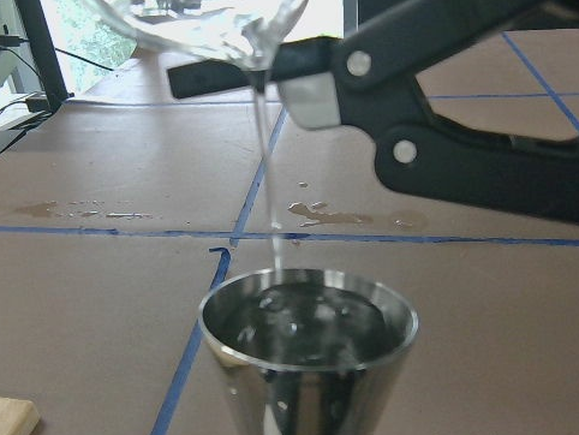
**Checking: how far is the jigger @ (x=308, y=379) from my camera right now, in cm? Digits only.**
11.3

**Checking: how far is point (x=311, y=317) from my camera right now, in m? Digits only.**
0.150

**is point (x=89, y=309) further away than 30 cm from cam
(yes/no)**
Yes.

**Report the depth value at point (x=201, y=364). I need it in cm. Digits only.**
41.6

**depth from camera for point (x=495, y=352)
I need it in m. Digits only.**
0.411

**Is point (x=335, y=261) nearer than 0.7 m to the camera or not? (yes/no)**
Yes.

